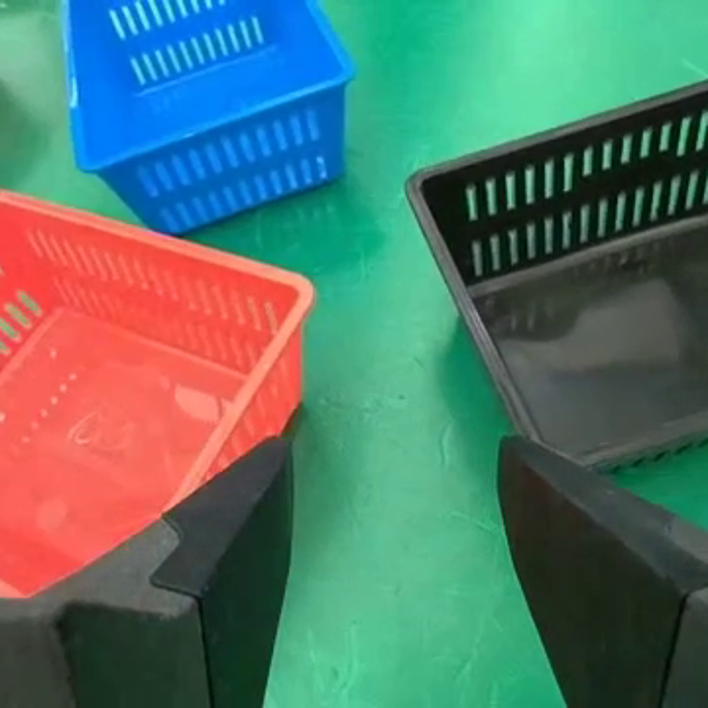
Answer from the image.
Would tapping the red basket seen at column 59, row 370 from the right move it closer to the middle of the image? -> No
Is the claim 'the red basket seen at column 59, row 370 is not on the left side of the photo' correct? -> No
